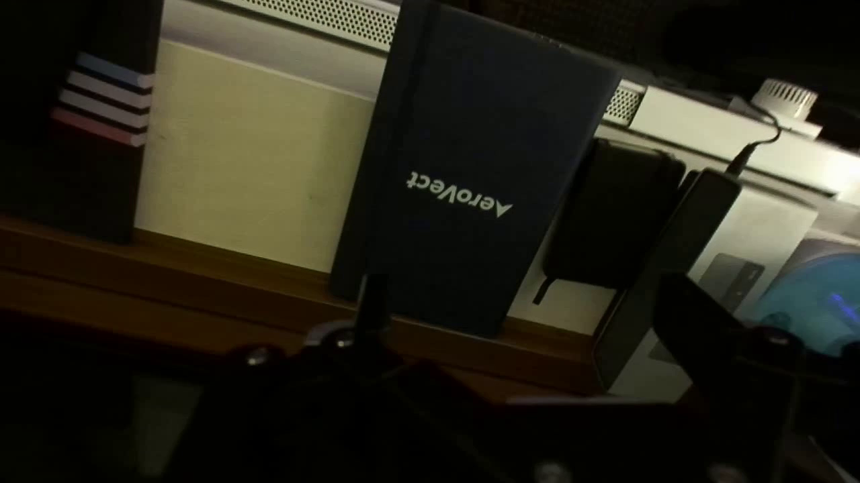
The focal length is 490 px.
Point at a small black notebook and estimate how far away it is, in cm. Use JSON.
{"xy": [494, 99], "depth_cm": 31.1}
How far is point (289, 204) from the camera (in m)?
0.361
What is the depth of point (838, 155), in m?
0.548
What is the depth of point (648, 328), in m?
0.353
